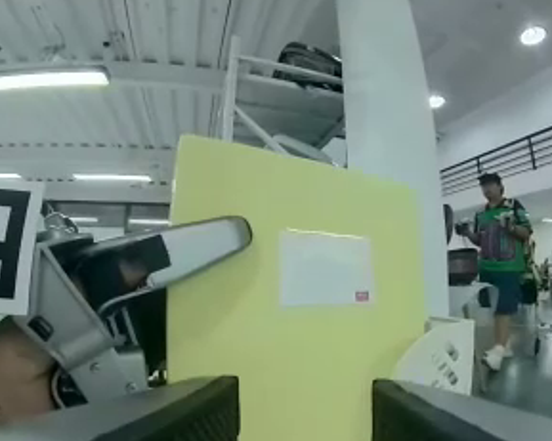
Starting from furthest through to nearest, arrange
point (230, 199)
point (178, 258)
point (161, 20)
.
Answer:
point (161, 20) → point (230, 199) → point (178, 258)

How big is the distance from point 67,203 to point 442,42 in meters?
7.848

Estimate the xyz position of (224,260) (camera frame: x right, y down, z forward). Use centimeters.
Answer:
(-3.5, 2.7, 19.3)

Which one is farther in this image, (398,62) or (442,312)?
(398,62)

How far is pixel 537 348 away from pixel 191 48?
4158mm

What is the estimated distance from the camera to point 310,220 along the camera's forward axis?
223 millimetres

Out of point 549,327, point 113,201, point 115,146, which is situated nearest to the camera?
point 549,327

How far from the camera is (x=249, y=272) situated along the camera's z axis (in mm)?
198

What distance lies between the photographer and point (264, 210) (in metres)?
0.212

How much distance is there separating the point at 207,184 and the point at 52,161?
5.304 m

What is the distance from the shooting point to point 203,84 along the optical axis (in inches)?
96.60

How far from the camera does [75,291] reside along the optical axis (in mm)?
124

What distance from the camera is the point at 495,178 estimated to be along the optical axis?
6.377ft

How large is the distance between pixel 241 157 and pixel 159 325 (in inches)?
5.26

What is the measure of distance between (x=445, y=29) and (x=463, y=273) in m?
5.637

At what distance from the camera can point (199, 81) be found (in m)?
2.448

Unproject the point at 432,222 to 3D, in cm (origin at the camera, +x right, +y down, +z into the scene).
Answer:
(50.4, 0.2, 85.2)

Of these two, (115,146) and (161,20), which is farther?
(115,146)

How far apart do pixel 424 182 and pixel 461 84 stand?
7.217 meters

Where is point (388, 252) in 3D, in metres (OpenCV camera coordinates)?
(0.100, 0.028, 0.243)

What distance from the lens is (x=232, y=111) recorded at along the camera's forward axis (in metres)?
0.977

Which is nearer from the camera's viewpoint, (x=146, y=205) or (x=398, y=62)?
(x=398, y=62)

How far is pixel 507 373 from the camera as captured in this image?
166.1cm
